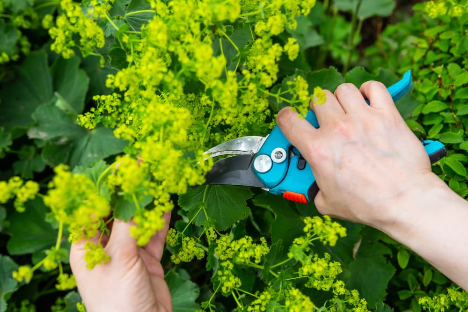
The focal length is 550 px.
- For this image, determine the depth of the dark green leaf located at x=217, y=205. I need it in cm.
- 49.9 centimetres
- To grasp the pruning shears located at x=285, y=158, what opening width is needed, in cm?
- 6.2 centimetres
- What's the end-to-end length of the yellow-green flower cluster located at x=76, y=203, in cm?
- 5.2 centimetres
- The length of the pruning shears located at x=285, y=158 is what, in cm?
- 19.5 centimetres
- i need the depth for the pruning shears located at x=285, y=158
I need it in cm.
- 44.9 centimetres
